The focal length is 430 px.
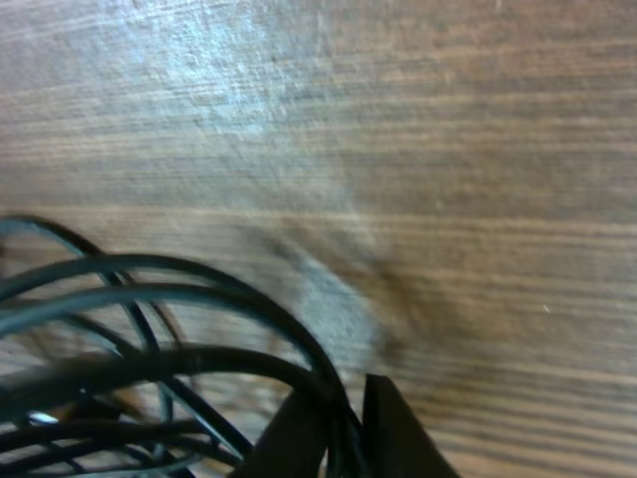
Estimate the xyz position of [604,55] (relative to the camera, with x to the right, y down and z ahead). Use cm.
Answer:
(5.0, -3.2, 7.1)

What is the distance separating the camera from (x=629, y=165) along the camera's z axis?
0.076 metres

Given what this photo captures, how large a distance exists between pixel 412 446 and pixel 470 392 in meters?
0.051

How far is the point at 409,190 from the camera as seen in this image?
9.3cm

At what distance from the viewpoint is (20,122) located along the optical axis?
130mm

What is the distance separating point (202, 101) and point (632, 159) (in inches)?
3.64

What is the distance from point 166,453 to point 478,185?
13.6 centimetres

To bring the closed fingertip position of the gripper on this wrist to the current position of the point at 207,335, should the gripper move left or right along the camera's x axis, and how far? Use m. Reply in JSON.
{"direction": "left", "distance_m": 0.039}

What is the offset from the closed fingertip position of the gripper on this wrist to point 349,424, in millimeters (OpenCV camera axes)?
(1, 10, 8)

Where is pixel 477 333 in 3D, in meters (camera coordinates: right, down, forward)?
(0.038, 0.022, 0.100)

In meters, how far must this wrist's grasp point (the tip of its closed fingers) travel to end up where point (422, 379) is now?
0.026

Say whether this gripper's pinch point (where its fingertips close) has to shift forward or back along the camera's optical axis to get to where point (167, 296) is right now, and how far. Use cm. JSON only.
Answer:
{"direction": "forward", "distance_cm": 3.3}

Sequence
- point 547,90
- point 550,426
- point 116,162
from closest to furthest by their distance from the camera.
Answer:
point 547,90 → point 550,426 → point 116,162

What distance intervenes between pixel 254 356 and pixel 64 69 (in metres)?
0.092

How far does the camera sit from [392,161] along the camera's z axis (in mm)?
92

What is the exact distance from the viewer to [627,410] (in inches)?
3.65

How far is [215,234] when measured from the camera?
118 mm

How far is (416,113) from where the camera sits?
87 mm

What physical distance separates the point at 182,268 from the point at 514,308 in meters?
0.088

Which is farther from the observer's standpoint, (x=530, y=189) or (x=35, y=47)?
(x=35, y=47)

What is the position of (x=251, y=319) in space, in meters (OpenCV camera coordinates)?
(-0.018, 0.022, 0.119)

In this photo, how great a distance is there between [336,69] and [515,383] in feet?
0.274

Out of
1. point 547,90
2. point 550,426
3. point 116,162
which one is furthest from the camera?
point 116,162

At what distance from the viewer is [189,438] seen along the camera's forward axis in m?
0.144

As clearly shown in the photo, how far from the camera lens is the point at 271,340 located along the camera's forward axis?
12.4 cm

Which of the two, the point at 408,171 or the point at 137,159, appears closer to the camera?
the point at 408,171
